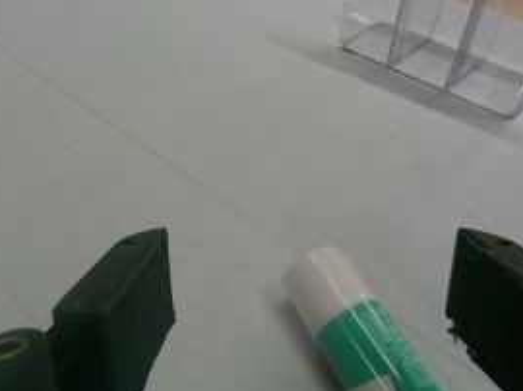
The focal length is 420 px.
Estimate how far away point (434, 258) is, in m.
0.18
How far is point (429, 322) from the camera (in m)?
0.16
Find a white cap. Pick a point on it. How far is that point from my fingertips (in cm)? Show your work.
Where the fingertips would meet: pixel (305, 256), depth: about 11.2 cm
White cap: pixel (328, 287), depth: about 14.1 cm
Ahead = object depth - fingertip depth = 14.1 - 11.2 = 2.9 cm
Right of the fingertips: about 1.0 cm
Down from the fingertips: about 1.2 cm
Straight-line distance = sqrt(ahead^2 + right^2 + down^2) = sqrt(2.9^2 + 1.0^2 + 1.2^2) = 3.3 cm
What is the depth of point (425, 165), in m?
0.22
